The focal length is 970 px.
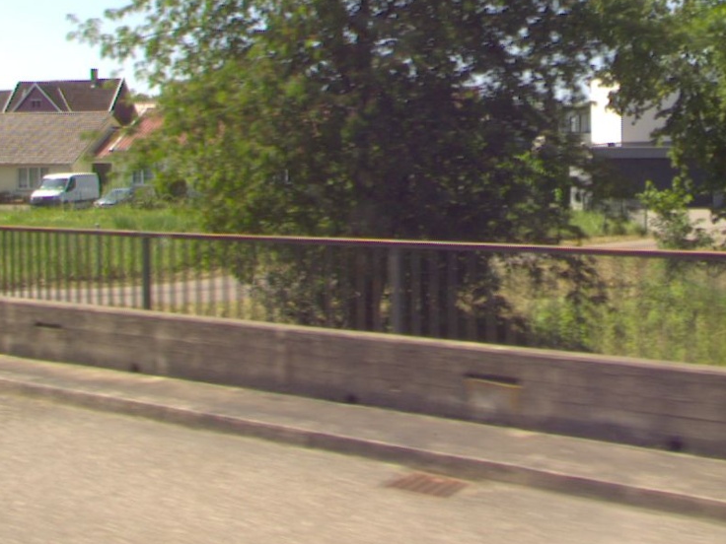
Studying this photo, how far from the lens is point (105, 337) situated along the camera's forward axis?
7.43m

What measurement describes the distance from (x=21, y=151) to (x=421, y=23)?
69.4 meters

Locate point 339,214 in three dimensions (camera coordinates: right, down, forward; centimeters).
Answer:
(-24, -62, 1078)

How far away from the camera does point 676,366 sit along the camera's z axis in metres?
16.2

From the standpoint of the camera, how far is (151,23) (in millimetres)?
11378

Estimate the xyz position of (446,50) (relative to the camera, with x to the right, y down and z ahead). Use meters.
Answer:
(0.86, -2.18, 9.74)

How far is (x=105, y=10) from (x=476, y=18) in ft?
14.0

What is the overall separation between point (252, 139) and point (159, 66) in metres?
2.70

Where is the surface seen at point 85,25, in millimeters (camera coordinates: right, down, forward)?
(-3040, -2634, 10866)

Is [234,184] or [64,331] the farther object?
[234,184]

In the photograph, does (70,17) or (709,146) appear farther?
(709,146)

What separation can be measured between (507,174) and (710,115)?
62.3ft

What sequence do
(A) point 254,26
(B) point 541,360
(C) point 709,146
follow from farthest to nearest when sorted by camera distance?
(C) point 709,146 → (B) point 541,360 → (A) point 254,26

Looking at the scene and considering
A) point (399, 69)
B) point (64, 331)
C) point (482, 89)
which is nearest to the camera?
point (64, 331)

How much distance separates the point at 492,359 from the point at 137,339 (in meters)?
8.10

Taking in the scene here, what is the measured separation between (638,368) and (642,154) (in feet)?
90.7

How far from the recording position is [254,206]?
36.8ft

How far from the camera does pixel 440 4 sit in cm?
1005

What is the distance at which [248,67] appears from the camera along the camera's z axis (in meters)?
11.3

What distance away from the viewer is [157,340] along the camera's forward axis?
708 centimetres

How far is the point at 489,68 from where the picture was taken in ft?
35.1

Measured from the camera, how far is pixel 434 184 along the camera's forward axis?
10.1m
